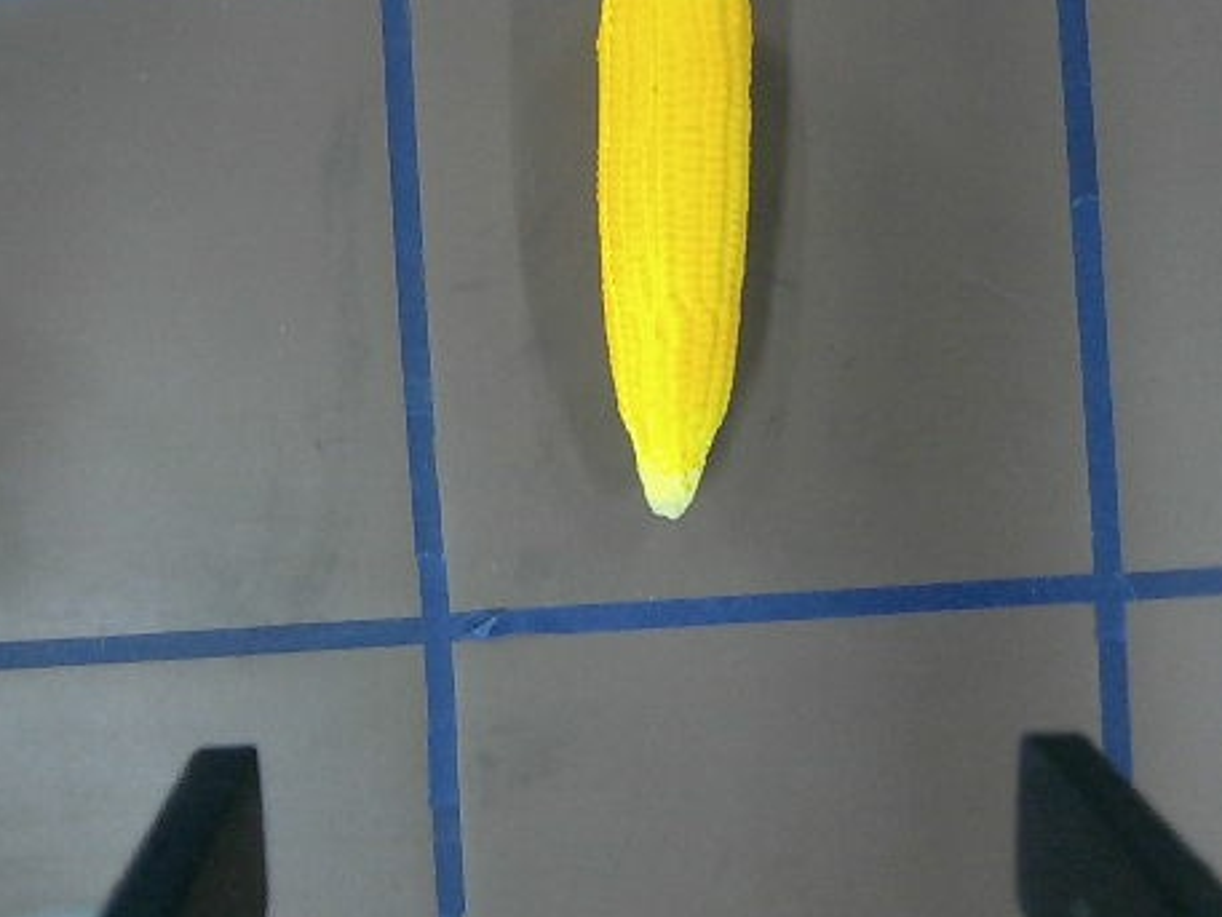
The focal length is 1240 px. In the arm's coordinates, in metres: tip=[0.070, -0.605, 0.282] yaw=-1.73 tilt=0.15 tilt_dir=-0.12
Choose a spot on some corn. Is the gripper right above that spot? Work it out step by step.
Corn: at (675, 9)
Going straight down, the gripper lands at: (589, 522)
Offset right in the picture ≈ 0.030 m
Offset up in the picture ≈ 0.164 m
Picture right, in the arm's axes = (cos(yaw), sin(yaw)) = (cos(-1.73), sin(-1.73)) = (-0.159, -0.987)
Picture up, in the arm's axes = (-sin(yaw), cos(yaw)) = (0.987, -0.159)
Move = offset right × picture right + offset up × picture up = 0.030 × (-0.159, -0.987) + 0.164 × (0.987, -0.159) = (0.157, -0.056) m
Goal = tip + move = (0.070, -0.605) + (0.157, -0.056) = (0.227, -0.661) m
Length of the move = √(0.157² + (-0.056)²) = 0.167 m
Lined up (within 0.02 m)? 0.167 ≥ 0.02, so no
